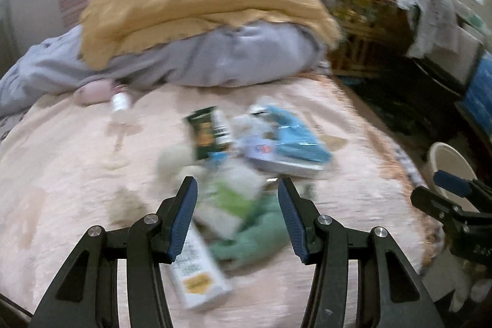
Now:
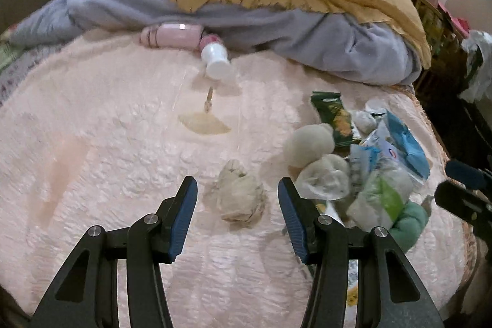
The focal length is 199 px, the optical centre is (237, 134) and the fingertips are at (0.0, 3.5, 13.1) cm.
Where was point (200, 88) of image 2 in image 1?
[112, 133]
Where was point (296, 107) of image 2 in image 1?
[183, 129]
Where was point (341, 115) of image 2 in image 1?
[201, 129]
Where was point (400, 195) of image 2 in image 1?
[239, 192]
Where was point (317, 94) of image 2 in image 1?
[193, 113]
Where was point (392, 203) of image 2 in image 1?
[229, 201]
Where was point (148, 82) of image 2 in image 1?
[79, 137]
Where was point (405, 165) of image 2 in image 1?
[282, 156]
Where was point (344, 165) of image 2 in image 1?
[200, 172]
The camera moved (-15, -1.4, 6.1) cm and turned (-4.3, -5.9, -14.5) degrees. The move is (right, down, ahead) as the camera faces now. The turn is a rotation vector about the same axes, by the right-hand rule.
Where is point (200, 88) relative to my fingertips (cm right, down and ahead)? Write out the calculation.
Same point in image 1: (112, 133)
Lens distortion: too large to triangulate
Depth by eye ≈ 32.1 cm
Right of the camera ≈ -6.2 cm
Down from the camera ≈ -7.8 cm
Offset = (right, down, depth) - fingertips = (-6.2, -7.8, 32.1) - (0.0, 3.5, 13.1) = (-6.2, -11.3, 19.0) cm
Would closing now pinch that exact spot? no
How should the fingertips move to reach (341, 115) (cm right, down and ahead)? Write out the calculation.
Same point in image 1: (201, 129)
Lens distortion: too large to triangulate
Depth by eye ≈ 23.5 cm
Right of the camera ≈ 13.8 cm
Down from the camera ≈ -2.5 cm
Offset = (right, down, depth) - fingertips = (13.8, -2.5, 23.5) - (0.0, 3.5, 13.1) = (13.8, -6.0, 10.4) cm
Would closing now pinch that exact spot? no
